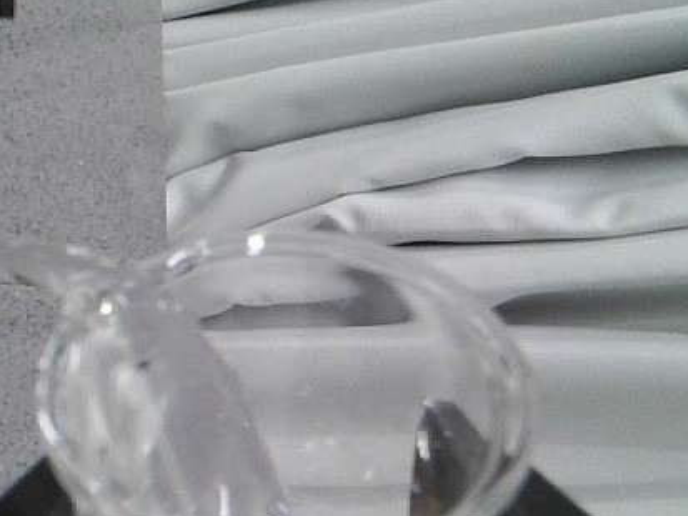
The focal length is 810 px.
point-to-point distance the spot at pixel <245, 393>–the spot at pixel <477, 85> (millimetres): 447
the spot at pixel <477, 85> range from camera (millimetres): 533
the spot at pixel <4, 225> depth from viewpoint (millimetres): 397
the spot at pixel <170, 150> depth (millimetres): 584
